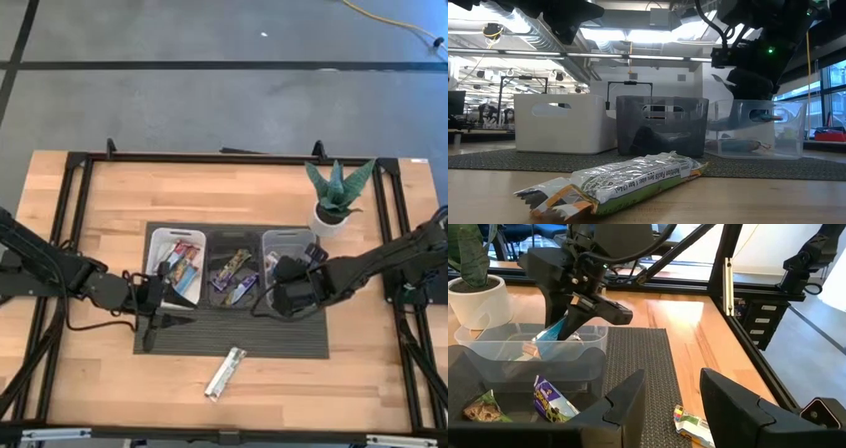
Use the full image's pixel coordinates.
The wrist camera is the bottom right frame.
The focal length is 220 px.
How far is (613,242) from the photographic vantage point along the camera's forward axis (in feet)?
0.794

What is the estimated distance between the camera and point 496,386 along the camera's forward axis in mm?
311

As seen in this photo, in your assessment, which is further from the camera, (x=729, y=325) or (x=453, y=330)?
(x=729, y=325)

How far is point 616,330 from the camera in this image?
470 mm

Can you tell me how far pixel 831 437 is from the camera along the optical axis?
3.6 centimetres

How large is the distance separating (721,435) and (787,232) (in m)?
3.791

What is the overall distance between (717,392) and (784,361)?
214.5 centimetres

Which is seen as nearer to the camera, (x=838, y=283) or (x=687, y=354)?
(x=687, y=354)

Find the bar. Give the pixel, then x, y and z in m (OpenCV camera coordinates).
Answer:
(555, 331), at (-0.137, -0.007, 0.334)

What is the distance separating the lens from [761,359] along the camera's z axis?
0.430m

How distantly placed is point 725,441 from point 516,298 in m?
0.593

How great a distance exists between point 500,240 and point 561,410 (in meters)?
2.188

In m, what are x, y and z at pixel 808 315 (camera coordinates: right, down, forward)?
(1.946, -0.249, 2.679)

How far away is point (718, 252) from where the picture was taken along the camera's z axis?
592 mm

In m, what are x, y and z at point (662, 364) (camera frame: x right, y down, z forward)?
(0.028, 0.052, 0.397)

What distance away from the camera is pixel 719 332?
1.641ft

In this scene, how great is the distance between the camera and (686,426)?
284mm

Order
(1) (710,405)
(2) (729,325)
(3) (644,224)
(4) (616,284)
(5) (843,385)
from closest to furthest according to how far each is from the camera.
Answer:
(1) (710,405), (3) (644,224), (2) (729,325), (4) (616,284), (5) (843,385)
